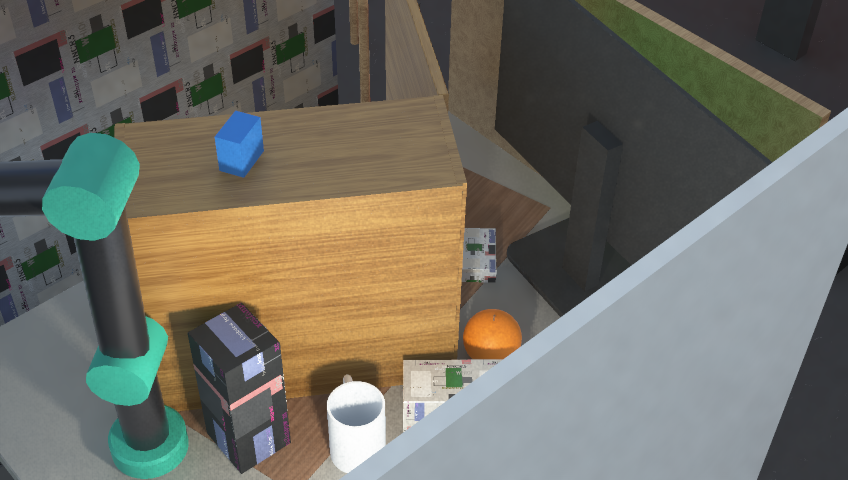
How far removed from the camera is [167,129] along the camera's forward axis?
142.2 centimetres

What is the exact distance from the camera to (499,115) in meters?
1.80

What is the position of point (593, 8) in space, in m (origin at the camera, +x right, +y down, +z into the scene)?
(0.249, -0.340, 1.739)

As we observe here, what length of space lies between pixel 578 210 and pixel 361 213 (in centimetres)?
40.3

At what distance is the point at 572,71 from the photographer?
62.16 inches

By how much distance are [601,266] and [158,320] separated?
66.8 cm

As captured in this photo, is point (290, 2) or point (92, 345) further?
point (290, 2)

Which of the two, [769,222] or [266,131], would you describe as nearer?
[769,222]

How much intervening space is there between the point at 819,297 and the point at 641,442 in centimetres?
36.1

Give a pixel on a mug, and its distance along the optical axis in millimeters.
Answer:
(355,411), 1522 millimeters

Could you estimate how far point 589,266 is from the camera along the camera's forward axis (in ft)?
5.52

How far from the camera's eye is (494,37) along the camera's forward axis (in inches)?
76.76

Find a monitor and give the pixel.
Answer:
(605, 147)

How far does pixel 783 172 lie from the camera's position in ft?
3.97

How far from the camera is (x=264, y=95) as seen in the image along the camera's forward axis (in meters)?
2.16

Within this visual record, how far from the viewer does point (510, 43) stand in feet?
5.55

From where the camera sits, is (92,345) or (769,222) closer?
(769,222)

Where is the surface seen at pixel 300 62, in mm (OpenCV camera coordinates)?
(-228, -327, 2181)

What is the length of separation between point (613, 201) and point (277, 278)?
48.4 cm
